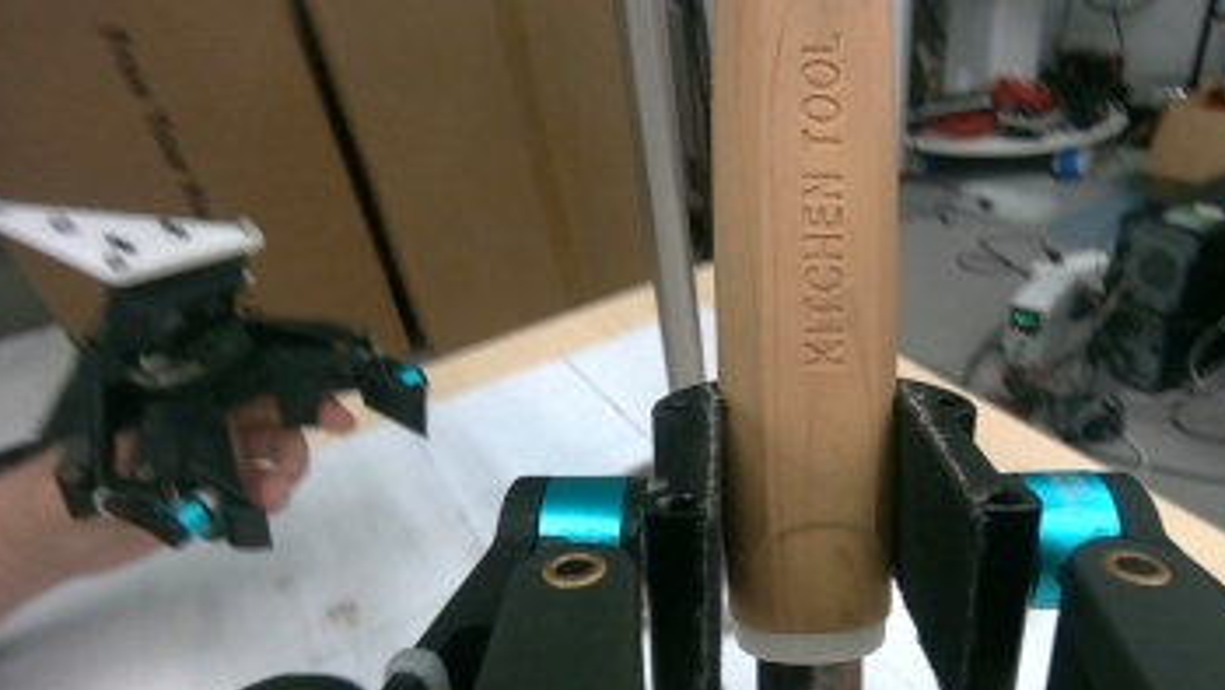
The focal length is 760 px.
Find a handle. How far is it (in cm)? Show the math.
Position in the image: (803, 316)
Opposite edges: (719, 332), (897, 332)
Size in pixels = 897 - 719 = 178 px
Physical size ≈ 2.3 cm
Depth = focal length × physical size / size in pixels = 760 × 2.3 / 178 = 9.8 cm
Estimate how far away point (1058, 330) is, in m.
1.687
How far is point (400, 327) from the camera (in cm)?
196.1
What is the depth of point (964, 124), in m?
2.715
